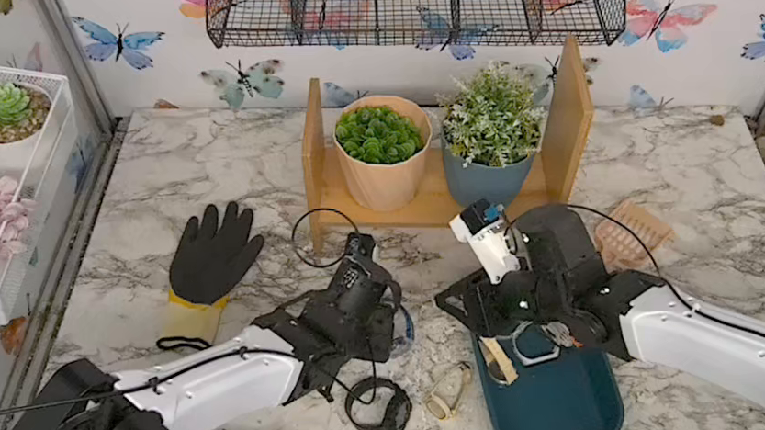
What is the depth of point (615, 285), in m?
0.672
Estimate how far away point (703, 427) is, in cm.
88.8
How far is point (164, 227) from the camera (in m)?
1.088
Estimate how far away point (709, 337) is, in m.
0.561
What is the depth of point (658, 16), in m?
1.124
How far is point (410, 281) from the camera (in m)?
1.019
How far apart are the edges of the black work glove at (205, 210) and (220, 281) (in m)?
0.131
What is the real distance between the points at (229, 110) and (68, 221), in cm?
32.8
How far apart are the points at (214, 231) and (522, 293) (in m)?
0.528
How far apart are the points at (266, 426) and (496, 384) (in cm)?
30.5
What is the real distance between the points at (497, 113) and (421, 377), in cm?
36.5
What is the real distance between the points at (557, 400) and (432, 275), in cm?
25.0
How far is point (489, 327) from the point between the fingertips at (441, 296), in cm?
11.2
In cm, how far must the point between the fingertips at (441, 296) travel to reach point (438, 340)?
12.8
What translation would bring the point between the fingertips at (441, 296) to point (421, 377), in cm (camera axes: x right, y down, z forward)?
-2.4, 11.8, 6.2
